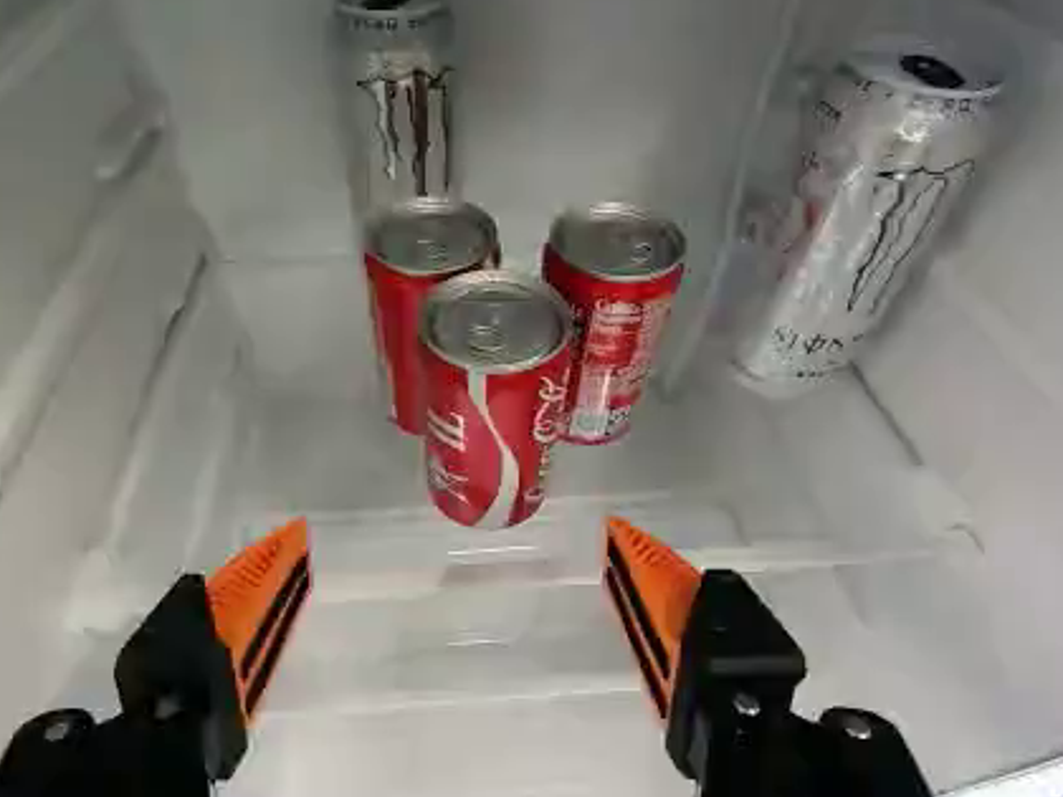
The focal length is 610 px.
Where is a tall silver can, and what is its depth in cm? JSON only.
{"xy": [902, 115], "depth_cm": 21.3}
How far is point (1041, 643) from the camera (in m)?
0.24
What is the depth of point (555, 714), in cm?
57.3
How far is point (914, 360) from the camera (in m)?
0.29
